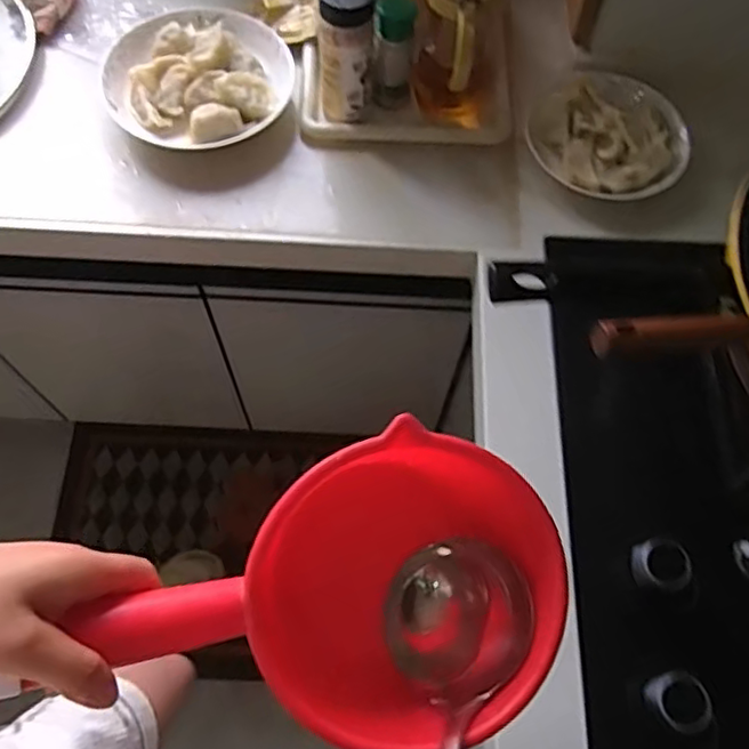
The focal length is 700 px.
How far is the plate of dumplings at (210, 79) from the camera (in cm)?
78.3
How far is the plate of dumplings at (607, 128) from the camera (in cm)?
75.1
